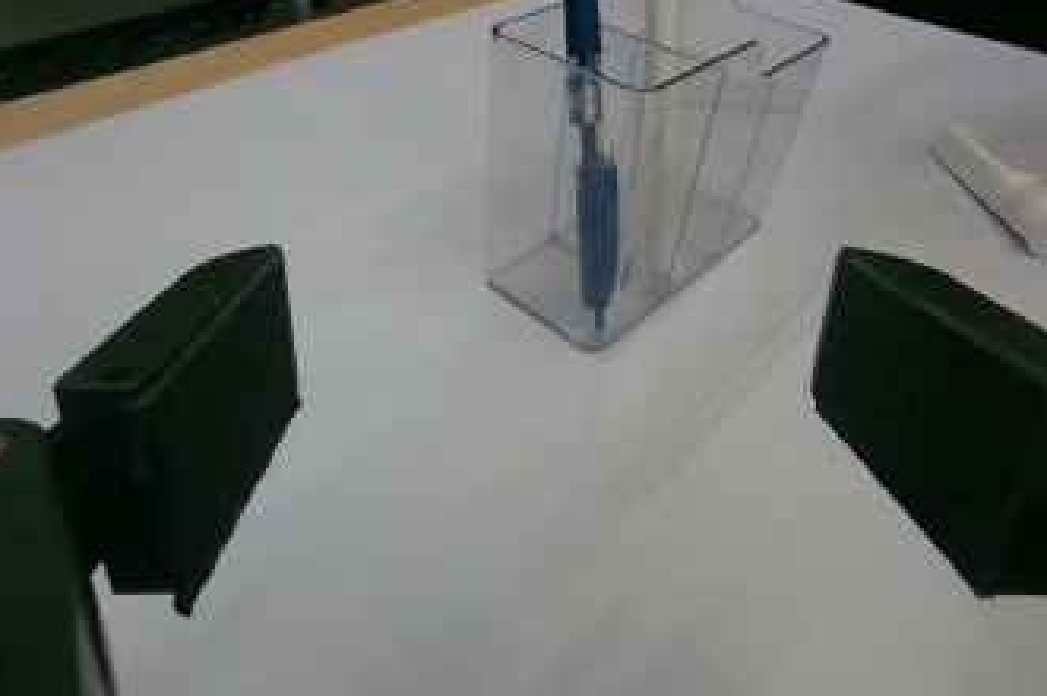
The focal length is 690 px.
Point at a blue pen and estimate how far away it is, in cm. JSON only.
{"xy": [589, 175], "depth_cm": 21.1}
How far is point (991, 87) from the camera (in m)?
0.444
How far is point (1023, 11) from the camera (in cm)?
59.9
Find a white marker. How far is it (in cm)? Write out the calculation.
Pixel: (1020, 188)
Opposite edges: (996, 214), (1029, 169)
Span in pixels = sqrt((1029 - 996)**2 + (214 - 169)**2) = 56 px
Actual span ~ 2.4 cm
Depth = focal length * actual span / span in pixels = 690 * 2.4 / 56 = 29.6 cm
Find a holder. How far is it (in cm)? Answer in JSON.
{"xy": [659, 175], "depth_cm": 21.4}
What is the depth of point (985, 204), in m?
0.339
